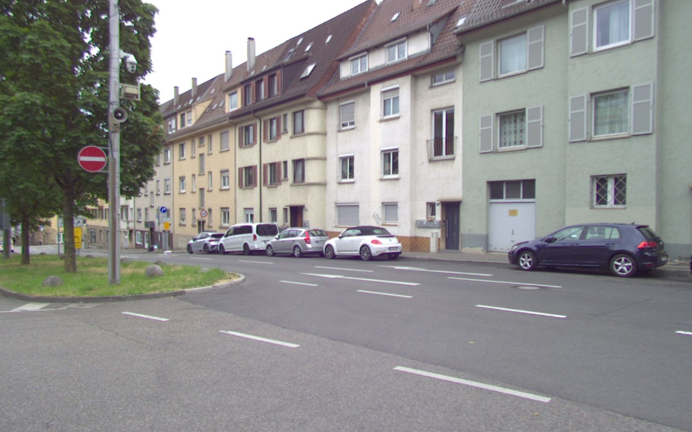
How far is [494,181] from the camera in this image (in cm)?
2056

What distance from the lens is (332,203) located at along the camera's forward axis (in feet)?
94.6

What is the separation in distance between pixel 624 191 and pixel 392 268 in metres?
8.28

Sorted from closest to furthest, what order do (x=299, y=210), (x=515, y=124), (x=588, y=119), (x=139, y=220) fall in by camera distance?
(x=588, y=119)
(x=515, y=124)
(x=299, y=210)
(x=139, y=220)

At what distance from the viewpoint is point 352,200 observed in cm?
2751

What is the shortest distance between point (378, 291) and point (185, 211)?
36.6m

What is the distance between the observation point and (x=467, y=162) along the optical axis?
21580mm

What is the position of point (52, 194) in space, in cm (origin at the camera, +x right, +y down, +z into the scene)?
(-1285, -91, 2047)

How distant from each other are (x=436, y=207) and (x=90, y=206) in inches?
616

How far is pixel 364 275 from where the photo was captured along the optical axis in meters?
14.8

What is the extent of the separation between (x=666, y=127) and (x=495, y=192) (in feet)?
25.9

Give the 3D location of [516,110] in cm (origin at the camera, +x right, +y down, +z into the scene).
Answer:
(695, -419, 1983)

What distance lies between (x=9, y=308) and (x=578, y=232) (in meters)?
15.3

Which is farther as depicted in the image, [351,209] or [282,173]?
[282,173]

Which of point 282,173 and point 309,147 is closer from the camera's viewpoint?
point 309,147

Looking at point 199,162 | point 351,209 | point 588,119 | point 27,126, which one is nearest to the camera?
point 27,126

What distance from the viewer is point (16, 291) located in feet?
37.9

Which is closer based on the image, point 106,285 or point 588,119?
point 106,285

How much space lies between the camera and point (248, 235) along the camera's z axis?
91.3ft

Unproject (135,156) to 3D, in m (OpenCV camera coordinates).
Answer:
(-6.34, -1.75, 14.18)

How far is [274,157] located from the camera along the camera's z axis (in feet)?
105

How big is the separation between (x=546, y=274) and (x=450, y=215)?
870cm

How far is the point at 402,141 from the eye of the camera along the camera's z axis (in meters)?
23.9
